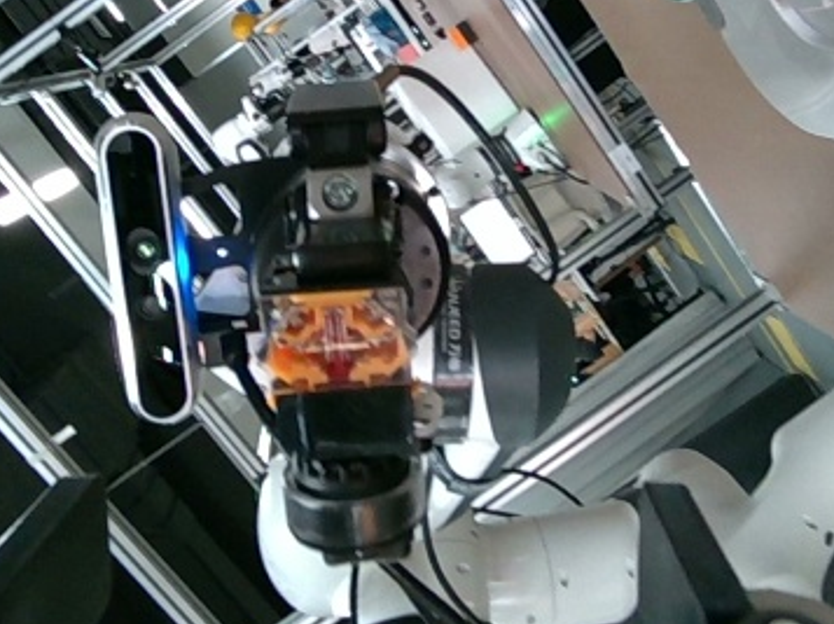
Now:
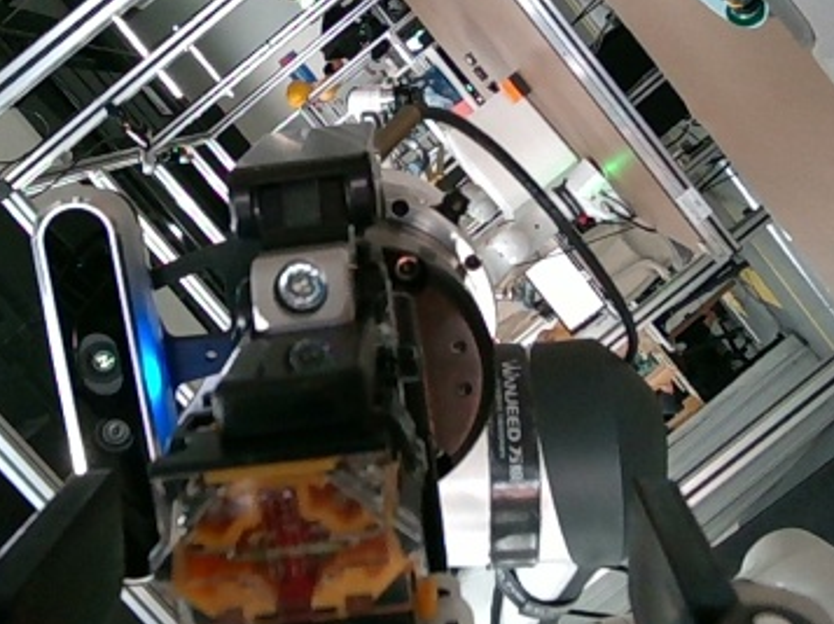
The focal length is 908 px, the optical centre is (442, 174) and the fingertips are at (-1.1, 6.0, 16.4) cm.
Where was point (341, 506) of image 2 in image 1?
[371, 320]
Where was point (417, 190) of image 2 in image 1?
[392, 132]
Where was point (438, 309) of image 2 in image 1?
[410, 222]
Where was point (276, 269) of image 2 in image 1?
[322, 180]
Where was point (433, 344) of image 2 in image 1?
[407, 246]
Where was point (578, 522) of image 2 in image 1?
[501, 407]
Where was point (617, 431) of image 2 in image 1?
[538, 335]
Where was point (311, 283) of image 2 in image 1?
[346, 190]
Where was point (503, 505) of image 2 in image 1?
[442, 392]
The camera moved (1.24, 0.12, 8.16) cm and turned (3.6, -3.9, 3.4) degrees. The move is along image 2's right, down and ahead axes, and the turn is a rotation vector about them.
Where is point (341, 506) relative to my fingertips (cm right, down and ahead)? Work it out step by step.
In image 1: (371, 320)
Lens distortion: small
Without the rotation = (371, 320) rotated by (-3.6, 3.9, -3.4) degrees = (443, 381)
Disparity in y = 381 - 506 = -125 px
Pixels from centre = 381 - 174 = 207 px
Depth = (focal length * move down - pixels from centre * move ahead) / disparity = (908 * 0.12 - 207 * 8.16) / (-125) = (108.96 - 1689.12) / (-125) = -1580.16 / (-125) = 12.6 cm
Right of the camera = (x - centre x) * depth / focal length = (341 - 442) * 12.6 / 908 = -1.4 cm
Down from the camera = (y - centre y) * depth / focal length = (506 - 174) * 12.6 / 908 = 4.6 cm
From the fingertips = (right, down, depth) - fingertips = (-1.4, 4.6, 12.6) - (-1.1, 6.0, 16.4) = (-0.3, -1.4, -3.8) cm
Between the fingers? maybe
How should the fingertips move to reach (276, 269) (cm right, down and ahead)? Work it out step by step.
In image 1: (322, 180)
Lens distortion: small
Without the rotation = (322, 180) rotated by (-3.6, 3.9, -3.4) degrees = (386, 242)
Disparity in x = 386 - 276 = 110 px
Pixels from centre = 386 - 442 = -56 px
Depth = (focal length * move right - pixels from centre * move ahead) / disparity = (908 * 1.24 - (-56) * 8.16) / 110 = (1125.92 - (-456.96)) / 110 = 1582.88 / 110 = 14.4 cm
Right of the camera = (x - centre x) * depth / focal length = (276 - 442) * 14.4 / 908 = -2.6 cm
Down from the camera = (y - centre y) * depth / focal length = (269 - 174) * 14.4 / 908 = 1.5 cm
From the fingertips = (right, down, depth) - fingertips = (-2.6, 1.5, 14.4) - (-1.1, 6.0, 16.4) = (-1.5, -4.5, -2.0) cm
Between the fingers? no
